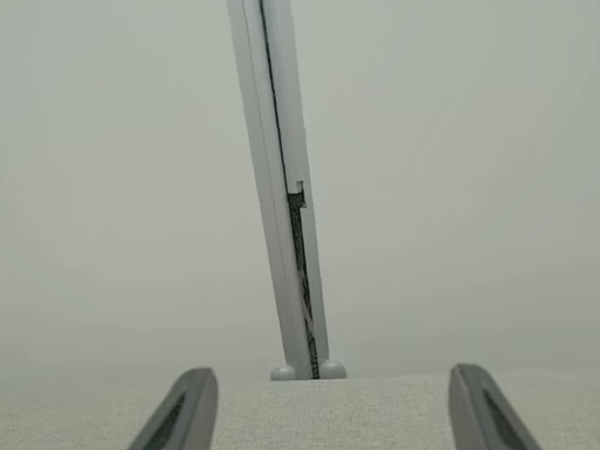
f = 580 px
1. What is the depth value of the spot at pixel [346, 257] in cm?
75.4cm
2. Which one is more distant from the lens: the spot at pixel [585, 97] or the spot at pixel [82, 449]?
the spot at pixel [585, 97]
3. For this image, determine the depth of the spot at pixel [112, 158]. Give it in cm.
74.4cm
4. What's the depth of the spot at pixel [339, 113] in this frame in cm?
71.3cm
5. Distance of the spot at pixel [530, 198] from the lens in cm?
70.4cm
